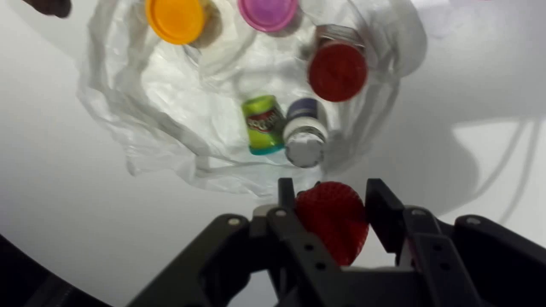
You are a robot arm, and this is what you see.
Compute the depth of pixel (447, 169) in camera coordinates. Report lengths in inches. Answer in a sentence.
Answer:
Pixel (447, 169) sits 15 inches from the camera.
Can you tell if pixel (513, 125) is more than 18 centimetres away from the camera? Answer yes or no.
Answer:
yes
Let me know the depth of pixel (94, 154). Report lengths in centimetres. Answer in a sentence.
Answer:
In this image, the depth of pixel (94, 154) is roughly 44 centimetres.
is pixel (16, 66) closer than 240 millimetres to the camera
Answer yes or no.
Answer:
no
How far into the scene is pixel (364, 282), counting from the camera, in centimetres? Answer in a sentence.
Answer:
The estimated depth of pixel (364, 282) from the camera is 9 centimetres.
